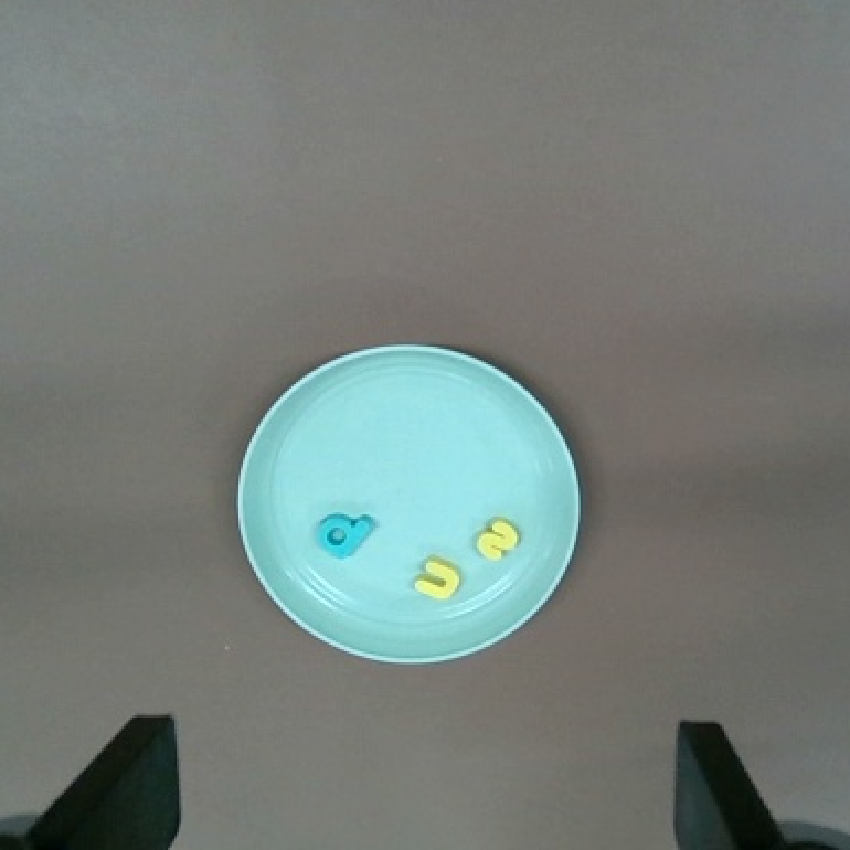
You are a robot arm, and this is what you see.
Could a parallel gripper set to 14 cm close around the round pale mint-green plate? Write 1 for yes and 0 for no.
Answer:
0
